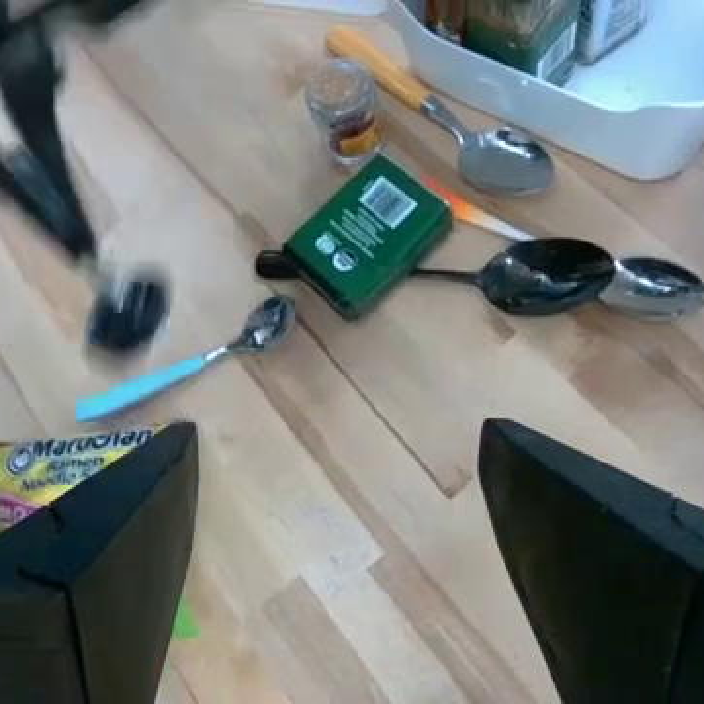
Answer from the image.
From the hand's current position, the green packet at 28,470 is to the left.
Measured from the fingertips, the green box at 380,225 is twenty-six centimetres away.
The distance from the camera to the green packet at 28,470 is thirty-seven centimetres.
